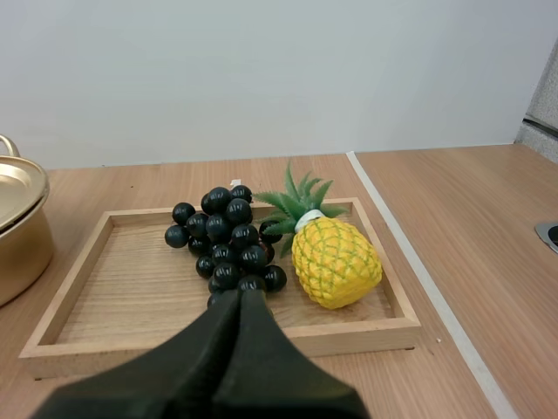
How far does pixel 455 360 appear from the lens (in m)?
0.231

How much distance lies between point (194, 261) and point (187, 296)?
41 millimetres

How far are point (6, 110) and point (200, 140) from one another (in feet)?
0.776

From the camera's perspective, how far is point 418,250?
32.2cm

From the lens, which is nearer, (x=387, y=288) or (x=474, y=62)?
(x=387, y=288)

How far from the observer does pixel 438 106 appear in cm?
46.4

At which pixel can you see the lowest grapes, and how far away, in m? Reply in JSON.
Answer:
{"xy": [225, 240], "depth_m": 0.276}

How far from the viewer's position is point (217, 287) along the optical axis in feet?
0.797

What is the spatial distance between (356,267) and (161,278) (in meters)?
0.164

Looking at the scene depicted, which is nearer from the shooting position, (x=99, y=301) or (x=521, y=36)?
(x=99, y=301)

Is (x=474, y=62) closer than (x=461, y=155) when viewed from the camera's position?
Yes

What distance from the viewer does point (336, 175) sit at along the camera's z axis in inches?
17.45

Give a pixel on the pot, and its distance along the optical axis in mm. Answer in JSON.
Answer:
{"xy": [17, 227], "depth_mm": 251}

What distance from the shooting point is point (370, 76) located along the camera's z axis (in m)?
0.431

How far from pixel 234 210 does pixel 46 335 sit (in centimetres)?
15.5

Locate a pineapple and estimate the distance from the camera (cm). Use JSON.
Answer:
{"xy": [336, 263], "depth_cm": 23.4}

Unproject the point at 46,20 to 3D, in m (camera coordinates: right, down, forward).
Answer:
(-0.254, -0.209, 0.363)

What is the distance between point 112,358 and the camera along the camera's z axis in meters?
0.219

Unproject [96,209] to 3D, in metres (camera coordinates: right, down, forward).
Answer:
(-0.213, -0.004, 0.386)

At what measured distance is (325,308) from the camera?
261 millimetres
